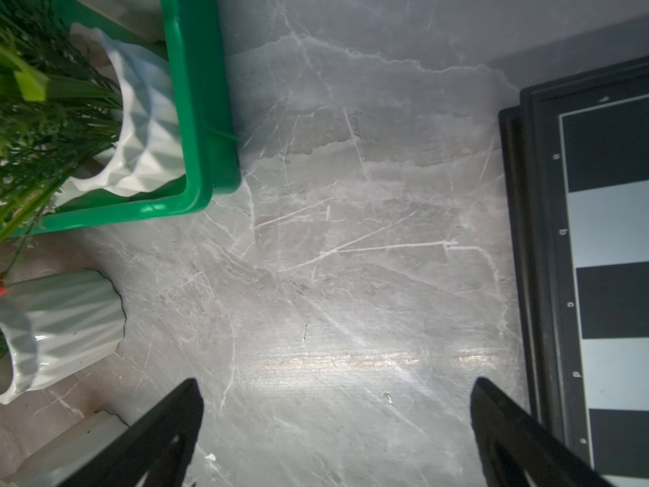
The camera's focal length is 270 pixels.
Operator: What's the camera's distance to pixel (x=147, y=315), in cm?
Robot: It's 28.5 cm away.
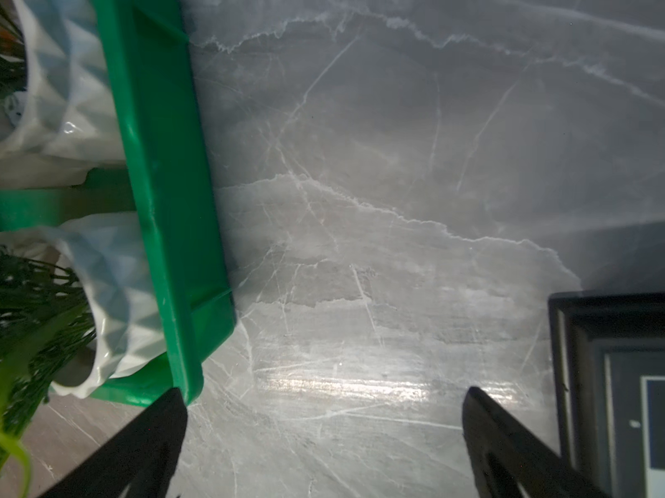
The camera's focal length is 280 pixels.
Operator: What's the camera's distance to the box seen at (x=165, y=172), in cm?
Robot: It's 14.8 cm away.
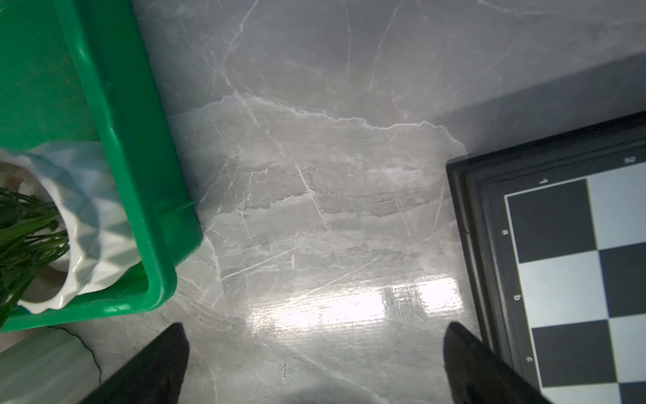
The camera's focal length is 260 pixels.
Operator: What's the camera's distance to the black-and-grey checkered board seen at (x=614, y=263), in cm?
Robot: It's 13.5 cm away.
